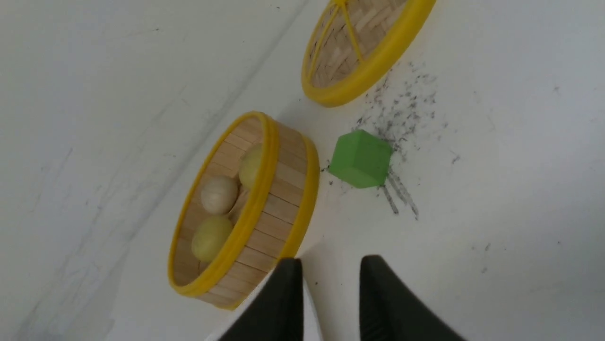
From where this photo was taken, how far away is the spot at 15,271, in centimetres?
The depth is 119.2 centimetres.
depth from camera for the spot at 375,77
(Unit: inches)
About 16.7 inches.
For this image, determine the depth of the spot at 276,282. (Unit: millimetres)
Estimated at 99 millimetres.
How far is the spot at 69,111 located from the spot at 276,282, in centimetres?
Best guess: 91.6 centimetres.
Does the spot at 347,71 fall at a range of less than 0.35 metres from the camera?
nope
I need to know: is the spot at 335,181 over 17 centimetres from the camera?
yep
